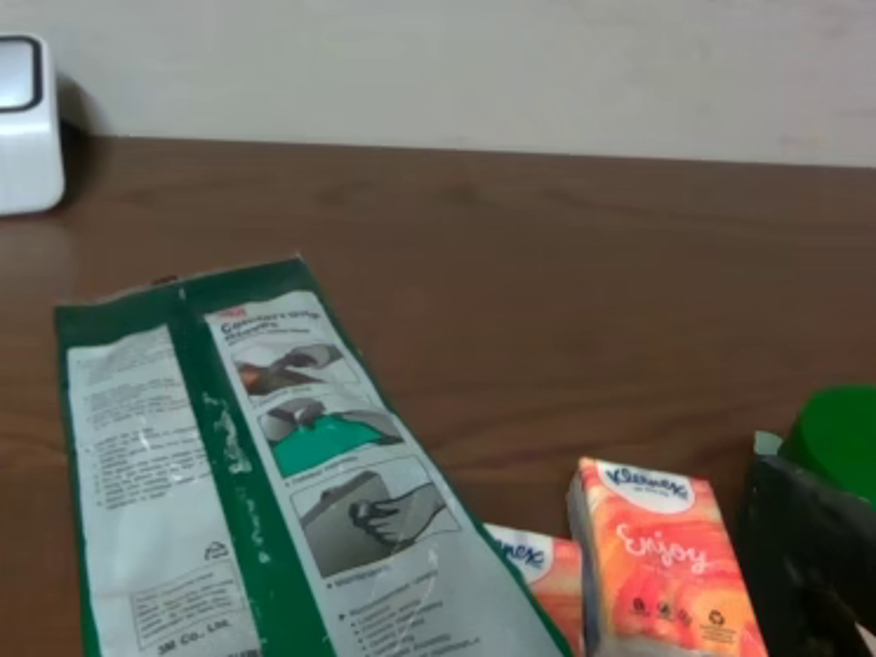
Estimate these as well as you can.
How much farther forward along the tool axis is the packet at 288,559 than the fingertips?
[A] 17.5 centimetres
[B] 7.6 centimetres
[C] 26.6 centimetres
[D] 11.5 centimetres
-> [D]
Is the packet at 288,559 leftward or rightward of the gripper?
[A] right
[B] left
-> [B]
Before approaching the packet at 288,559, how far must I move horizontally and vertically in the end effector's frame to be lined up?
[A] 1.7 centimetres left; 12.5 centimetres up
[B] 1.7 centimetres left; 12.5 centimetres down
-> [B]
